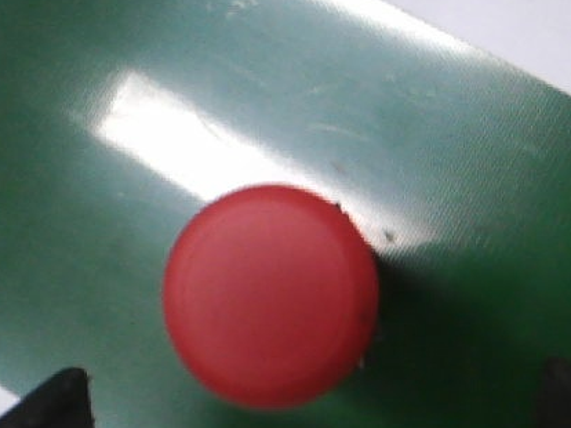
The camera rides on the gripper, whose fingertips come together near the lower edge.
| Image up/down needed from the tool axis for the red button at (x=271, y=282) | up |
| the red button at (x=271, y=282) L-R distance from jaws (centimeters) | 1.0 left |
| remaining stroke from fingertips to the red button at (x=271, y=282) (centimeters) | 0.7 |
